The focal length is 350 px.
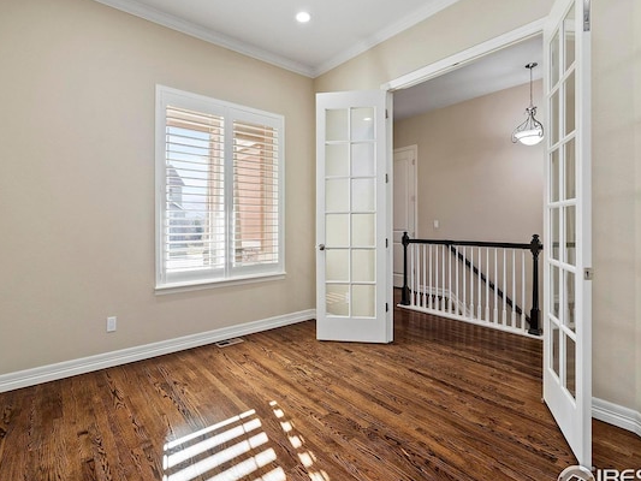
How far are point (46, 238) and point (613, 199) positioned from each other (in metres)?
3.70

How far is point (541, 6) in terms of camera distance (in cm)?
226

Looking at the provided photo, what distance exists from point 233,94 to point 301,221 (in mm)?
1557

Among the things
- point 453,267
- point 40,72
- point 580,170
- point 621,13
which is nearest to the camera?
point 580,170

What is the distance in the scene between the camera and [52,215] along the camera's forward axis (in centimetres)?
257

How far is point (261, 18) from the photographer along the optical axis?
3108mm

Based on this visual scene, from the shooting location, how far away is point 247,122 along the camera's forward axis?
364cm

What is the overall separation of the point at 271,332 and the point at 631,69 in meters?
3.49

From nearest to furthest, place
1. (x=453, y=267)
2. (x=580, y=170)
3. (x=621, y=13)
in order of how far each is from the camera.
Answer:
(x=580, y=170), (x=621, y=13), (x=453, y=267)

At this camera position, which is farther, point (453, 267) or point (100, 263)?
point (453, 267)

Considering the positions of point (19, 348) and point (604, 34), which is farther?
point (19, 348)

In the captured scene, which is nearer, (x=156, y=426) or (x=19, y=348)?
(x=156, y=426)

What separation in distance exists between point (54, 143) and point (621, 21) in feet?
12.2

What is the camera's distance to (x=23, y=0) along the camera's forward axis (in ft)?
7.87

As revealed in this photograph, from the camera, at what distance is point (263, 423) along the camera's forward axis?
2077mm

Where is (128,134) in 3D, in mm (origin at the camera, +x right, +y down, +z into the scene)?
(-1595, -887, 2888)

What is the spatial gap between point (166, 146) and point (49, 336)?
5.64 feet

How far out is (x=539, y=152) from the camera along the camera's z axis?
15.1 ft

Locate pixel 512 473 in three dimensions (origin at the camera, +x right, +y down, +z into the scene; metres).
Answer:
(0.87, 1.04, 1.65)

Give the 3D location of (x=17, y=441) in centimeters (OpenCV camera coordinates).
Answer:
(-159, 105, 191)

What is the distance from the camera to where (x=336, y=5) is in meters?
2.93

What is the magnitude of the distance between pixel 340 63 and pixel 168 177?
2237mm

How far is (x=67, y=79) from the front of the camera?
2586 mm
